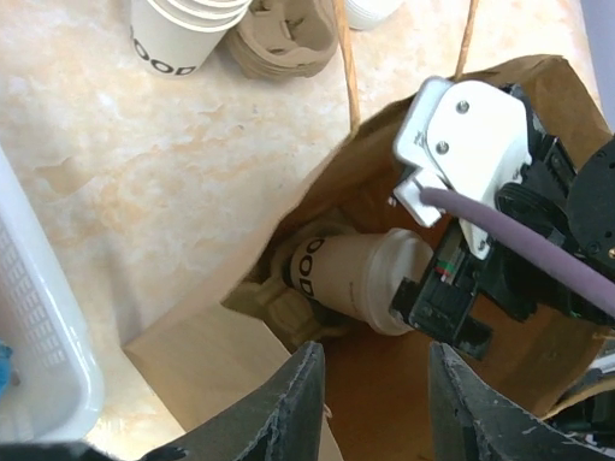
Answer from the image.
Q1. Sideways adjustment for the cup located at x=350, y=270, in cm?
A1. 2.1 centimeters to the left

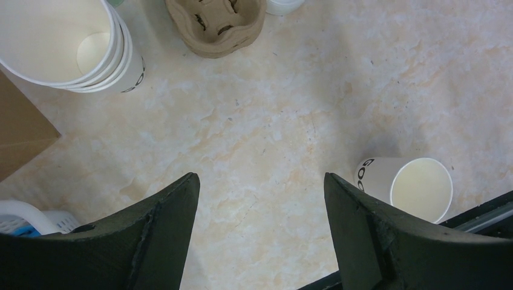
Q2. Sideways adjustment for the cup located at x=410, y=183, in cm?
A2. 21.9 centimeters to the right

